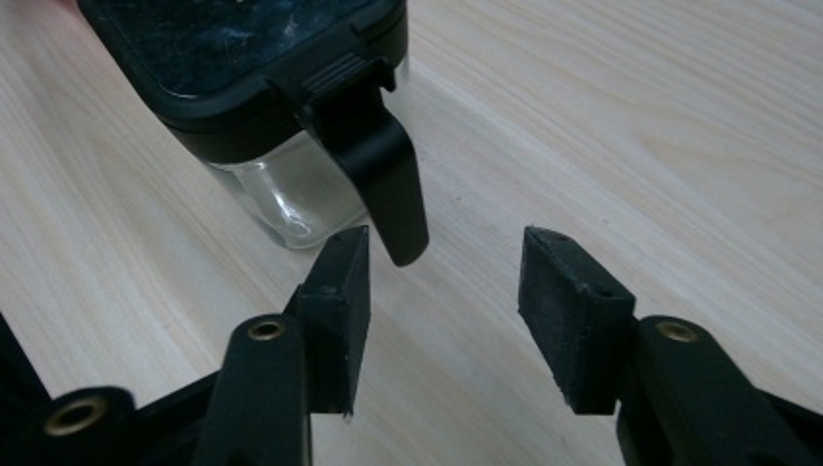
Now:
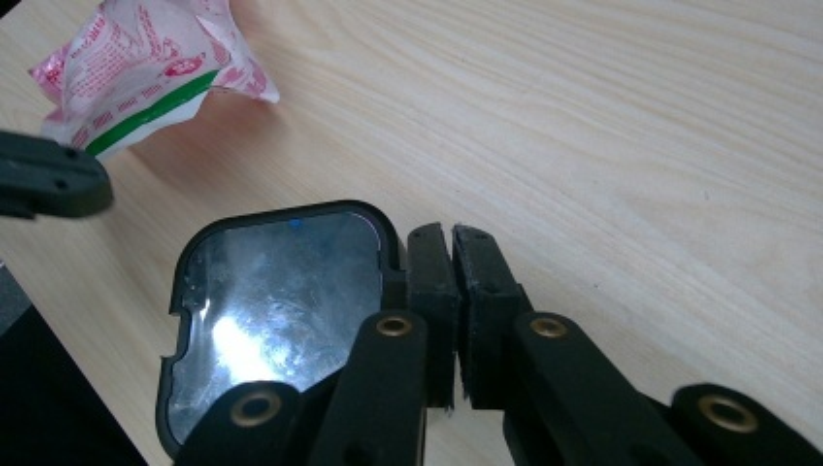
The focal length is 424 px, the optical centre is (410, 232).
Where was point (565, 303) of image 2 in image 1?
[571, 236]
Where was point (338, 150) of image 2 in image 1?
hidden
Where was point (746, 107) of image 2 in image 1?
[767, 70]
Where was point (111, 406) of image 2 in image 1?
[0, 300]
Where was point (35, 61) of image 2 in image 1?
out of view
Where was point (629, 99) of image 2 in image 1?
[651, 48]
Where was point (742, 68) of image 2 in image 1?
[764, 35]
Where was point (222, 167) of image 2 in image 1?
hidden
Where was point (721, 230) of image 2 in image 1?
[738, 181]
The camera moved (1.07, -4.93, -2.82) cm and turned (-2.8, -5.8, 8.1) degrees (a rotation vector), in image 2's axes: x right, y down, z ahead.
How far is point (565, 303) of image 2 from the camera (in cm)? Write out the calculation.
Same point in image 1: (571, 236)
Lens distortion: small
Without the rotation = (571, 236) rotated by (2.8, 5.8, -8.1) degrees = (620, 188)
Parallax in y = 188 − 303 = -115 px
Pixels from centre = 188 − 232 = -44 px
Depth = (focal length × move down − pixels from centre × move ahead) / parallax = (424 × (-4.93) − (-44) × (-2.82)) / (-115) = (-2090.32 − 124.08) / (-115) = -2214.4 / (-115) = 19.3 cm
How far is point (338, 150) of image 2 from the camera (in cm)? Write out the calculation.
Same point in image 1: hidden, so can't triangulate
Depth by eye ≈ 24.5 cm
